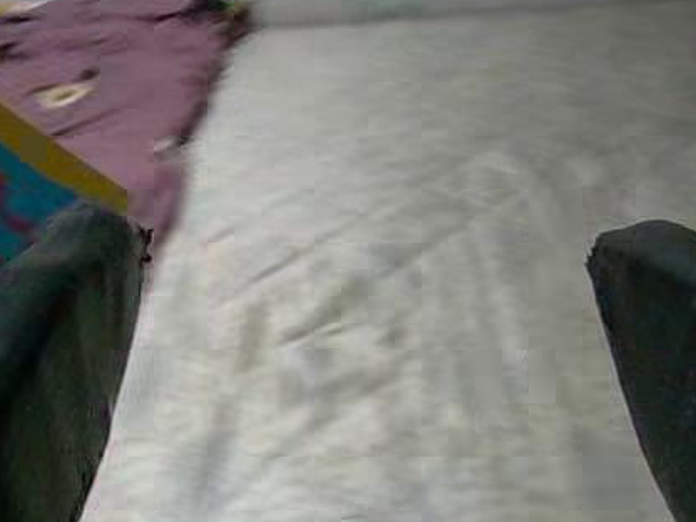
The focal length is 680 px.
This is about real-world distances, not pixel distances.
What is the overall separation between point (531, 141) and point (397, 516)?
58.9 centimetres

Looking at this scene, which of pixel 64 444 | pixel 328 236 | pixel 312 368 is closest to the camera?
pixel 64 444

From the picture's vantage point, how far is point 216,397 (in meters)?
0.602

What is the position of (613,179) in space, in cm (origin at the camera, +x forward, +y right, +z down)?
(84.6, 32.1, -10.0)

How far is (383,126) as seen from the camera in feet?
3.261

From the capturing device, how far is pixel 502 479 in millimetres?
523

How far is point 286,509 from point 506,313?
28.1 cm

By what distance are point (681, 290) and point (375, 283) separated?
2.073 feet

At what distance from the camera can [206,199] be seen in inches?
33.90

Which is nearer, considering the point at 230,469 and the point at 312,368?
the point at 230,469

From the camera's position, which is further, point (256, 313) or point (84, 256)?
point (256, 313)

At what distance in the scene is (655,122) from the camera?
953mm

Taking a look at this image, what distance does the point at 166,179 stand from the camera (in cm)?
87.4

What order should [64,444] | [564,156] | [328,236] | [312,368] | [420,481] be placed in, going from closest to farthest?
[64,444] < [420,481] < [312,368] < [328,236] < [564,156]

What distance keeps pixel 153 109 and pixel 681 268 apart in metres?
1.021

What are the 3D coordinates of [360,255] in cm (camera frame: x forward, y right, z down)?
(75.3, 1.3, -0.7)

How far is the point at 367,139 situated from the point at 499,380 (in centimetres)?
46.5

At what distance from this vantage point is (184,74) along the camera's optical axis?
3.673 ft

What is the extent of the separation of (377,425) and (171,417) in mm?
174

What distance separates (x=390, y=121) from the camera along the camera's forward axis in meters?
1.008

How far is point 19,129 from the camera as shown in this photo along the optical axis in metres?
0.235

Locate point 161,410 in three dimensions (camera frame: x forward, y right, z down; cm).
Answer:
(59.3, -16.1, 12.8)

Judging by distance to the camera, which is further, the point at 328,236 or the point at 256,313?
the point at 328,236
